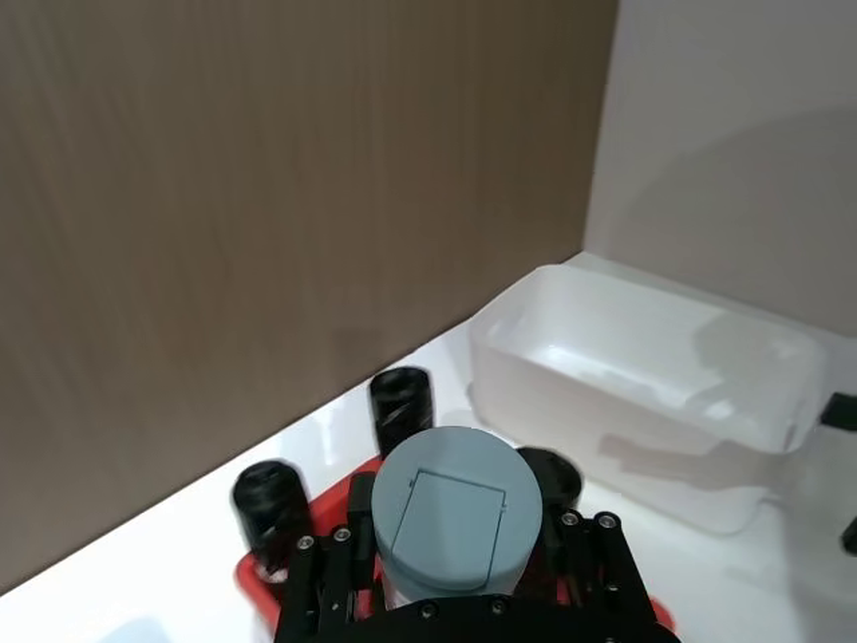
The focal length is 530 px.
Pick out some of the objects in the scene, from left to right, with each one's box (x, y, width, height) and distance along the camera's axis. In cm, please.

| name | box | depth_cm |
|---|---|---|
| black cylinder | [232, 461, 80, 114] | 30.6 |
| red tray | [236, 457, 439, 174] | 40.1 |
| black cylinder | [370, 367, 64, 91] | 36.6 |
| white plastic bin | [470, 265, 355, 268] | 58.6 |

